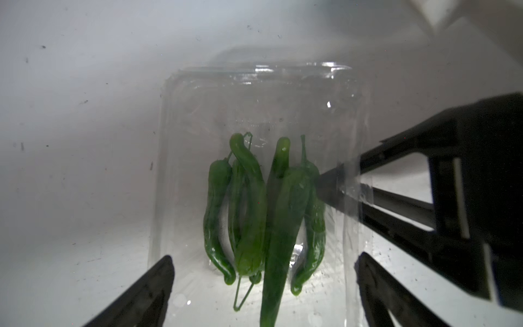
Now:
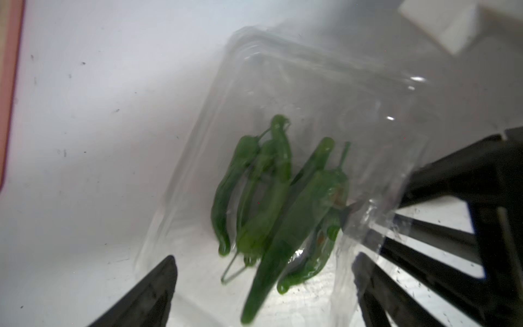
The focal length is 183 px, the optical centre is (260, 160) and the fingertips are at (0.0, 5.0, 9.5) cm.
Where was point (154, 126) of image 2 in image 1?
[127, 119]
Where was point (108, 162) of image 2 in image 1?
[75, 157]
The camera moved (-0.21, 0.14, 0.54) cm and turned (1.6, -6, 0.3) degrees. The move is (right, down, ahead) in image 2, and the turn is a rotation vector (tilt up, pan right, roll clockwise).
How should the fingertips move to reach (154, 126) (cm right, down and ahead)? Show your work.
Same point in image 1: (127, 119)
Lens distortion: small
Corrected for the turn = (127, 119) rotated by (-1.6, 6, -0.3) degrees = (155, 127)
Shift in x = 155 − 154 = 1 px, too small to triangulate
Estimated depth ≈ 19.9 cm
Right of the camera ≈ -11.6 cm
Down from the camera ≈ -3.5 cm
From the fingertips = (right, down, depth) − fingertips = (-11.6, -3.5, 19.9) − (0.0, 5.0, 9.5) = (-11.6, -8.5, 10.4) cm
Would the fingertips close on that exact spot? no
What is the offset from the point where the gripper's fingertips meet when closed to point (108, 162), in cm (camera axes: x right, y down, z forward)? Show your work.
Same point in image 1: (75, 157)
Lens distortion: small
Corrected for the turn = (75, 157) rotated by (-1.6, 6, -0.3) degrees = (110, 163)
Shift in x = 110 − 108 = 2 px, too small to triangulate
Estimated depth ≈ 20.9 cm
Right of the camera = (x − centre x) × depth / focal length = (108 − 260) × 20.9 / 183 = -17.4 cm
Down from the camera = (y − centre y) × depth / focal length = (162 − 160) × 20.9 / 183 = 0.2 cm
From the fingertips = (right, down, depth) − fingertips = (-17.4, 0.2, 20.9) − (0.0, 5.0, 9.5) = (-17.4, -4.8, 11.4) cm
Would the fingertips close on that exact spot? no
